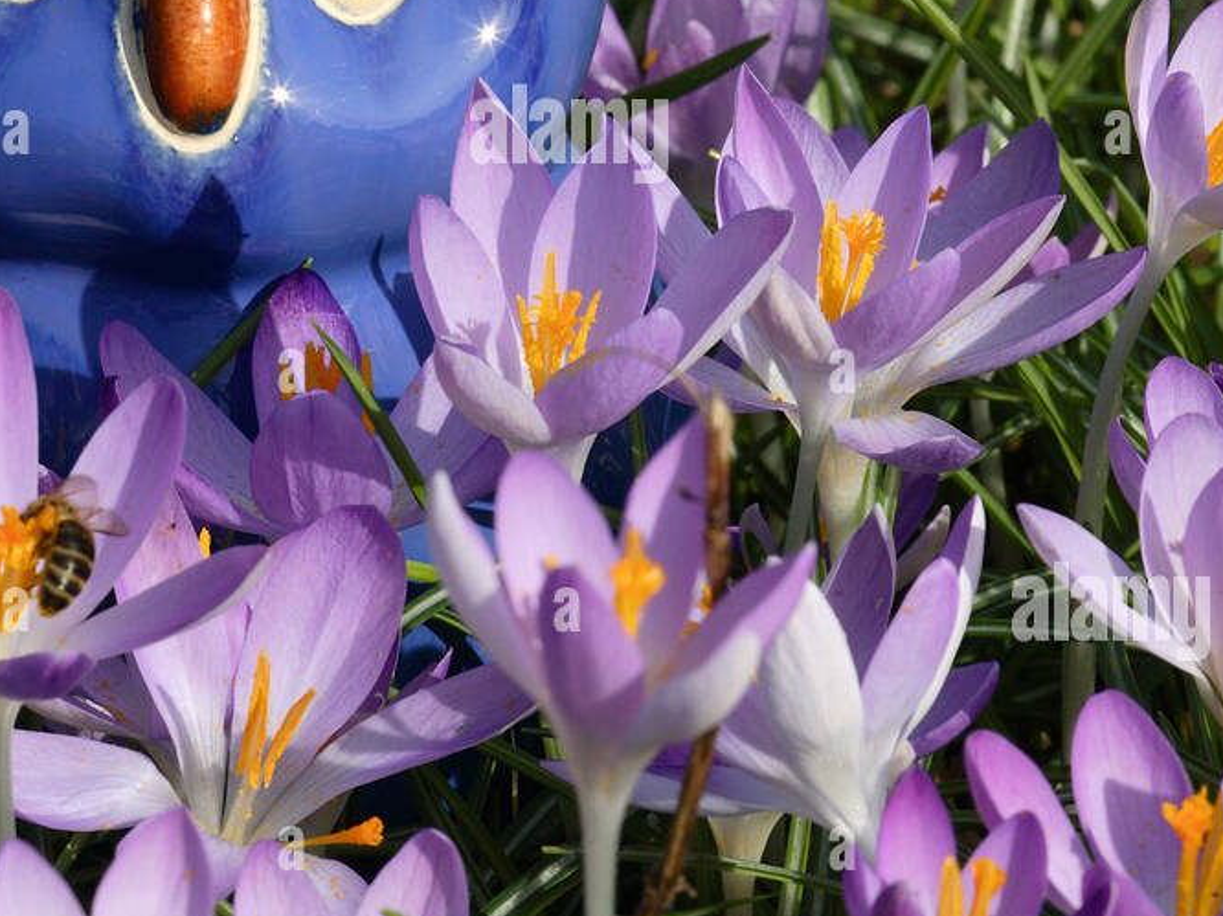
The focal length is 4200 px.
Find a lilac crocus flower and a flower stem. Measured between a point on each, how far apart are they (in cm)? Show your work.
Lilac crocus flower: at (256, 705), depth: about 44.0 cm
Flower stem: at (1100, 459), depth: about 48.5 cm
Offset in the image plane: about 9.7 cm
Depth offset = 48.5 - 44.0 = 4.5 cm
Distance = sqrt(offset in the image plane^2 + depth offset^2) = sqrt(9.7^2 + 4.5^2) = 10.7 cm
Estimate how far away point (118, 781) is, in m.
0.44
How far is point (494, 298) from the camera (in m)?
0.46
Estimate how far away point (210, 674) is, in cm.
44.4
